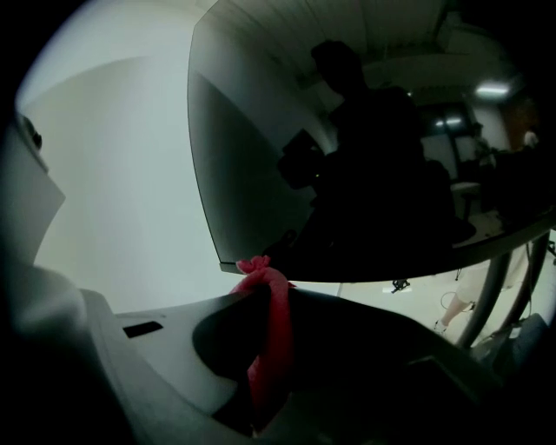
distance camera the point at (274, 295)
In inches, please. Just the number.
4.0
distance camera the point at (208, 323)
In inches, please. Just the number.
1.9
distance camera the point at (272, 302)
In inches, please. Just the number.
3.8
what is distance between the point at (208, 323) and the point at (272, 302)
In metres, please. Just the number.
0.059
